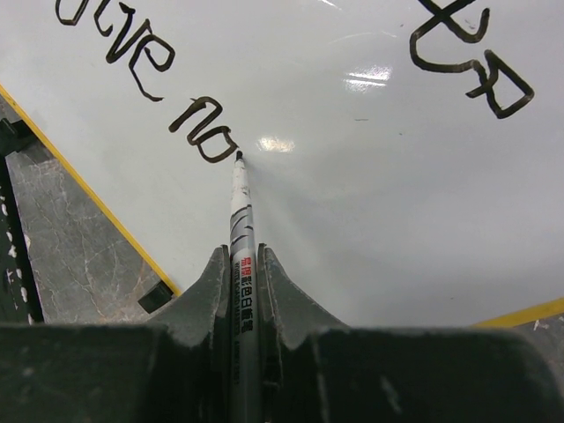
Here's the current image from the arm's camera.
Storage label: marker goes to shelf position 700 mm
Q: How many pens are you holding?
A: Just one
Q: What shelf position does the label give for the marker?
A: 700 mm
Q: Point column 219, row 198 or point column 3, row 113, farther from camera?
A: point column 3, row 113
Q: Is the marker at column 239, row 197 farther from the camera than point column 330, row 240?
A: no
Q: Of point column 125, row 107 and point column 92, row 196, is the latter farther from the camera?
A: yes
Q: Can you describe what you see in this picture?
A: A dark gripper holds a marker with its tip against a yellow-edged whiteboard that has dark handwriting on it.
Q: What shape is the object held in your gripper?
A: It is long and thin, narrowing to a pointed tip.
